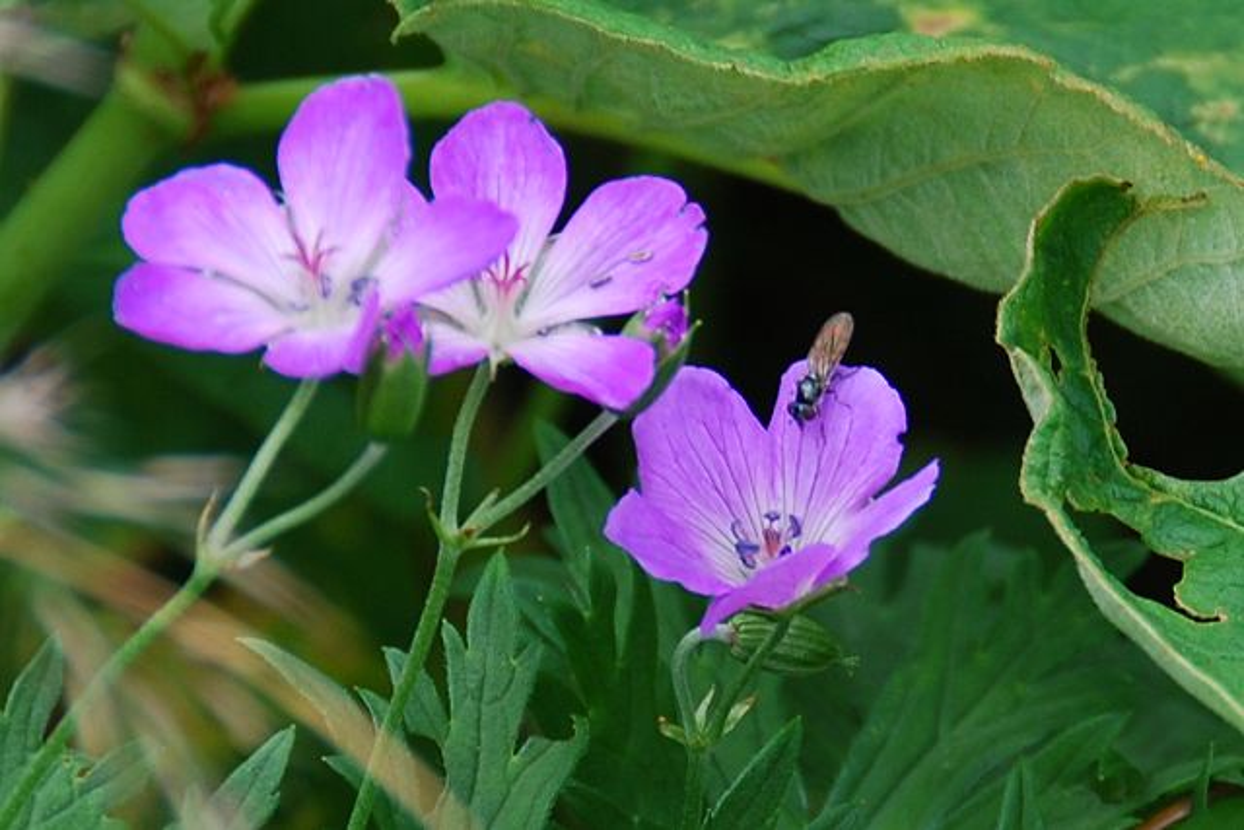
The insect seen at 821,366 to the flower stem seen at 257,471, how far? (Unit: centimetres) Format: JSON
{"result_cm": 4.5}
